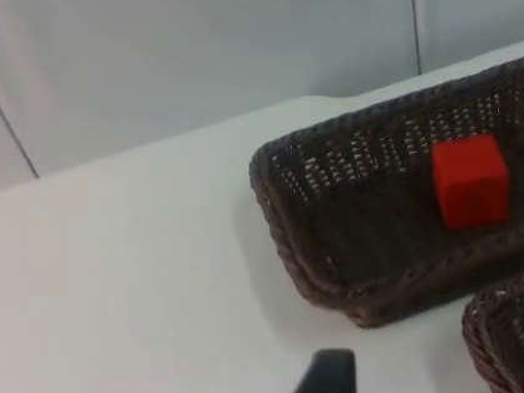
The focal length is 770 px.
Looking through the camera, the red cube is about 56.6 cm away.
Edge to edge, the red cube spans 5.5 cm.
